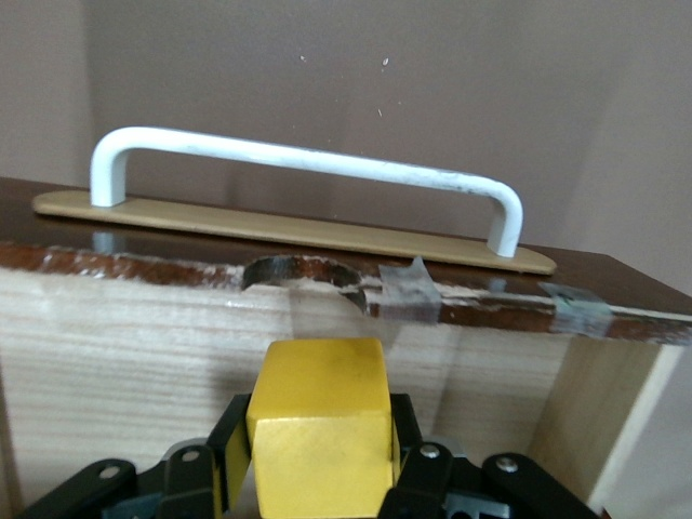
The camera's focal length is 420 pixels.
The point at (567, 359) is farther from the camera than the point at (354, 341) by 0.047 meters.
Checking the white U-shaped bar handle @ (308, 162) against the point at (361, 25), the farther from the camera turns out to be the point at (361, 25).
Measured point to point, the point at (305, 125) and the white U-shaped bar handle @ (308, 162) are 0.151 meters apart.
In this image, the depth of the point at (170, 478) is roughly 0.104 meters.
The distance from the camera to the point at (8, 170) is 0.283 meters.
